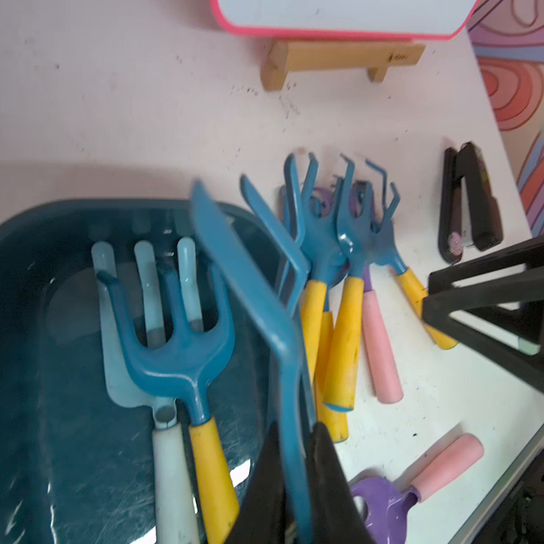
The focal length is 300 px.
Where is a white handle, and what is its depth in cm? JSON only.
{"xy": [173, 492], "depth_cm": 19.9}
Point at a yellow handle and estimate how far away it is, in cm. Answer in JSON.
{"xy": [218, 499], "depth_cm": 19.7}
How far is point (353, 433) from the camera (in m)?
0.284
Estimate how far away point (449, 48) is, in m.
0.485
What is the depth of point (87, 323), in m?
0.198
